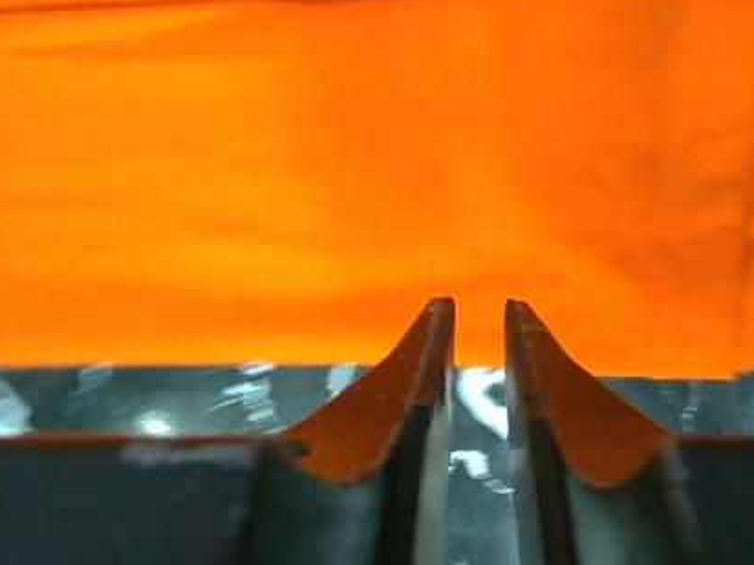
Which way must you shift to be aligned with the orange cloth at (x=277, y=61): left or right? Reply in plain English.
To reach the orange cloth, the hand has to go left.
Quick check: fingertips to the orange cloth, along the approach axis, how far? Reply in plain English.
Along where the gripper points, the separation between its tips and the orange cloth is 57 millimeters.
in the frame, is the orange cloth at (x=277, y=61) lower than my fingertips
No.
